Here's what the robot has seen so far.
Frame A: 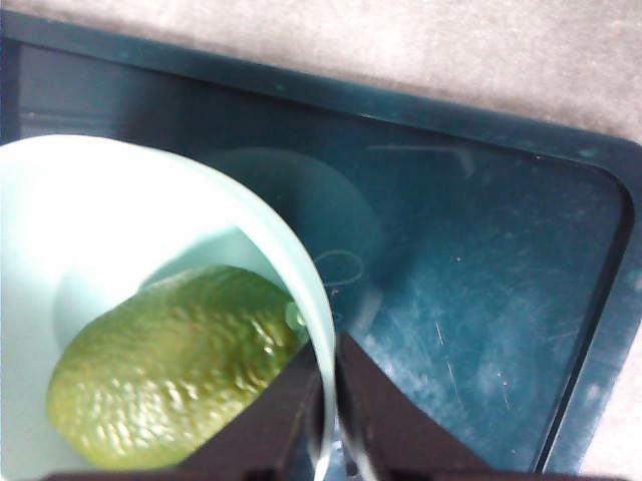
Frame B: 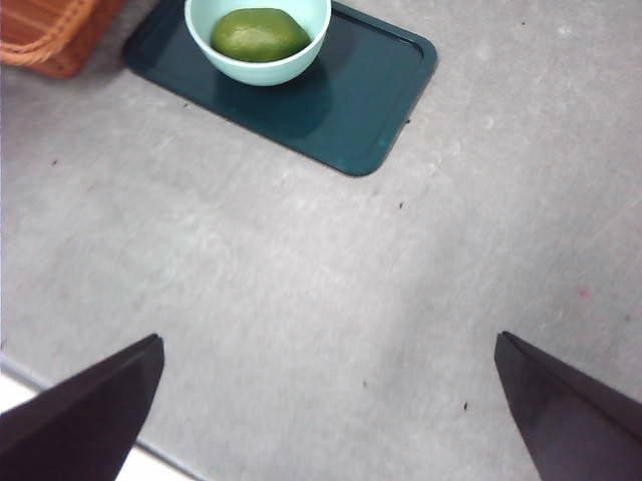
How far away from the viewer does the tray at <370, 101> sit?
423 millimetres
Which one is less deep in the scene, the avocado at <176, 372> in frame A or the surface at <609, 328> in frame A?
the avocado at <176, 372> in frame A
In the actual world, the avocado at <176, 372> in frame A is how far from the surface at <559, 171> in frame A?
129 millimetres
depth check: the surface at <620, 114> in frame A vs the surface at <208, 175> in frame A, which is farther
the surface at <620, 114> in frame A
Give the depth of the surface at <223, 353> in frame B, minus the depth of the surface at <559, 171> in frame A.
199 millimetres
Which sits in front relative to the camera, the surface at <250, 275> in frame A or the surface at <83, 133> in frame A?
the surface at <250, 275> in frame A
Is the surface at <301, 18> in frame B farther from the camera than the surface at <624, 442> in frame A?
yes
